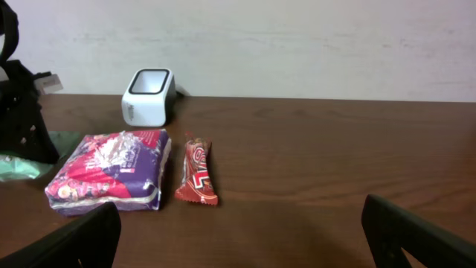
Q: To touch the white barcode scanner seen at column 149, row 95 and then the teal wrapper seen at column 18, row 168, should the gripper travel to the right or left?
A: left
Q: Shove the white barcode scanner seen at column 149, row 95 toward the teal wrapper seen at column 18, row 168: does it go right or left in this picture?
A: left
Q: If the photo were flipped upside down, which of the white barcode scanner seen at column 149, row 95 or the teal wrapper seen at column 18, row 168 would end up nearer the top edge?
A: the teal wrapper
